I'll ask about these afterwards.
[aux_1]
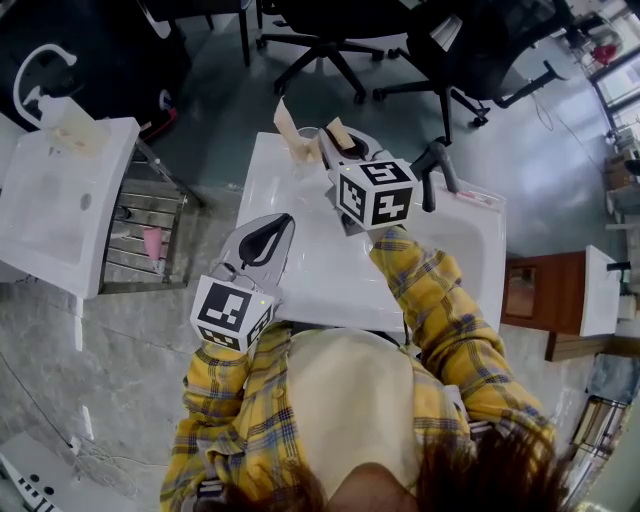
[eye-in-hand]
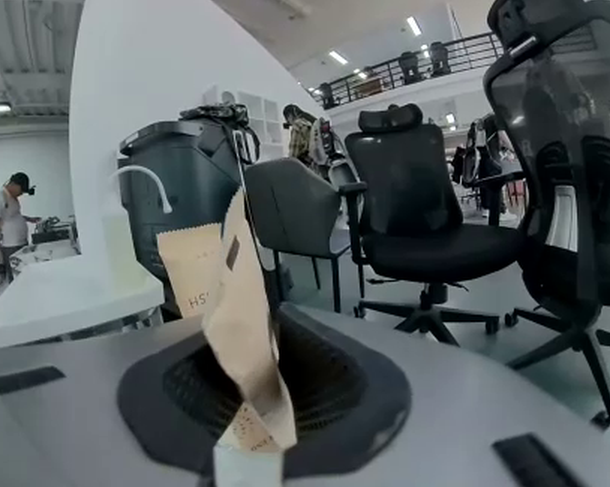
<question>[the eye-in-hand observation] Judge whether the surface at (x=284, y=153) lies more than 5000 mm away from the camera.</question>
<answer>no</answer>
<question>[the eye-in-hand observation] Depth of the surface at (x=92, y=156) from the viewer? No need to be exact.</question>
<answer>785 mm</answer>
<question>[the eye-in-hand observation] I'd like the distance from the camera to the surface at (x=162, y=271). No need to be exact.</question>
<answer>890 mm</answer>
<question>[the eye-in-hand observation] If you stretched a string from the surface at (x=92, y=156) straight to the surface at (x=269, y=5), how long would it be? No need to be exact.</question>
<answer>6367 mm</answer>
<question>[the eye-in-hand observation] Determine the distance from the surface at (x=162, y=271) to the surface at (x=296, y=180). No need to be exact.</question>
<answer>698 mm</answer>
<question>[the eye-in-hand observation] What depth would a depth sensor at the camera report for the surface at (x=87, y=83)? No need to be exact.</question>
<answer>656 mm</answer>
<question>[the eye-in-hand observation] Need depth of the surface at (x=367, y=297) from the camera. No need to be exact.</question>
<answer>1346 mm</answer>
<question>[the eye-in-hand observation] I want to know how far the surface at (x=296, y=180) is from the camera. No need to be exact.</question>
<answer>804 mm</answer>
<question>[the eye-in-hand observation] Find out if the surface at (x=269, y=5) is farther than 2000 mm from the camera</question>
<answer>yes</answer>
